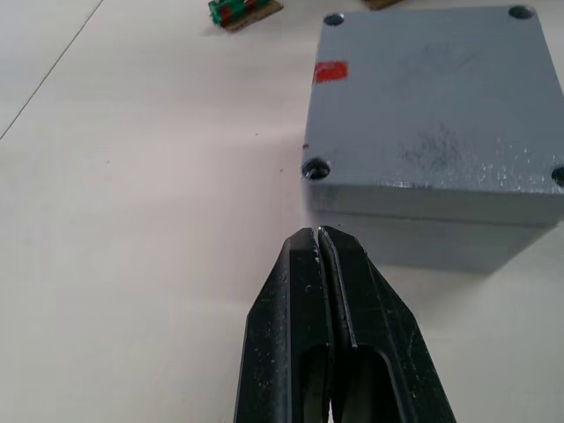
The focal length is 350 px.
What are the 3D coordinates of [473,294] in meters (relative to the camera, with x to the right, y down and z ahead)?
(0.072, 0.032, 0.130)

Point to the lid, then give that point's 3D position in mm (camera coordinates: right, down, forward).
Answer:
[436,96], at (47, -35, 105)

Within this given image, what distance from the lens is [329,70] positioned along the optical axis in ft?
0.384

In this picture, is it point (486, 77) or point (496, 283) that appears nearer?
point (486, 77)

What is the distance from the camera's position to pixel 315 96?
112mm

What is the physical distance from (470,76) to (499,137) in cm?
2.5

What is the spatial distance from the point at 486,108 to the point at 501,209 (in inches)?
1.19

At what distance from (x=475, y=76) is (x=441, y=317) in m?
0.084

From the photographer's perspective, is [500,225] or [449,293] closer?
[500,225]

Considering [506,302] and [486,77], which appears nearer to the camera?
[486,77]

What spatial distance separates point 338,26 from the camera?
12.8 centimetres

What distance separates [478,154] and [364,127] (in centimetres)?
3.2

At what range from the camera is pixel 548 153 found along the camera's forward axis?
91 millimetres

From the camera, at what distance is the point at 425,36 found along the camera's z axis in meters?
0.118

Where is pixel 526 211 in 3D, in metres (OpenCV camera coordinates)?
(0.066, 0.000, 0.093)

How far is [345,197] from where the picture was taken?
101mm

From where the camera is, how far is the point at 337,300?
0.066 meters

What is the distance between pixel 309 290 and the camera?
0.068m
